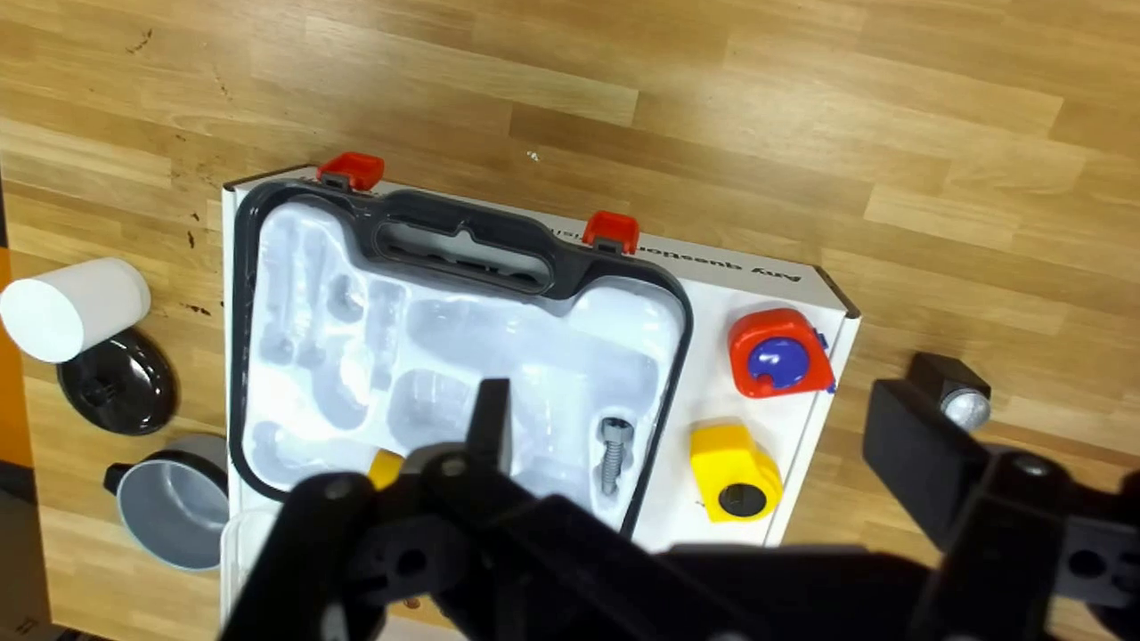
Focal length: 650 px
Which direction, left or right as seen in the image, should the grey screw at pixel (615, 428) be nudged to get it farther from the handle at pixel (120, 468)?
right
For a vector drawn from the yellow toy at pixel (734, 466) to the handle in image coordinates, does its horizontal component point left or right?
left
